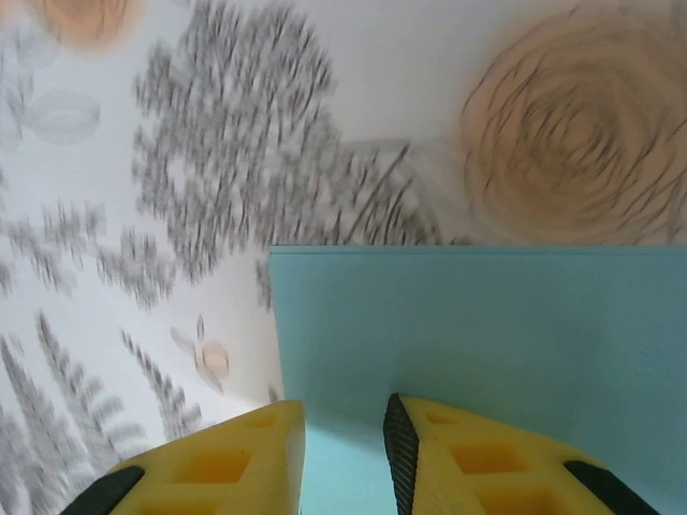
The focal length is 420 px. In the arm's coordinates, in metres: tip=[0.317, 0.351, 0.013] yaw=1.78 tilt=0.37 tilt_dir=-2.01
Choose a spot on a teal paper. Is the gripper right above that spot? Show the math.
Teal paper: at (559, 343)
Where the gripper would land: (353, 413)
Offset right in the image ≈ 0.040 m
Offset up in the image ≈ 0.022 m
Image right, in the arm's axes = (cos(yaw), sin(yaw)) = (cos(1.78), sin(1.78)) = (-0.208, 0.978)
Image up, in the arm's axes = (-sin(yaw), cos(yaw)) = (-0.978, -0.208)
Move = offset right * image right + offset up * image up = 0.040 * (-0.208, 0.978) + 0.022 * (-0.978, -0.208) = (-0.030, 0.035) m
New position = tip + move = (0.317, 0.351) + (-0.030, 0.035) = (0.287, 0.386) m
Length of the move = sqrt((-0.030)^2 + 0.035^2) = 0.046 m
Lined up (within 0.02 m)? 0.046 >= 0.02, so no
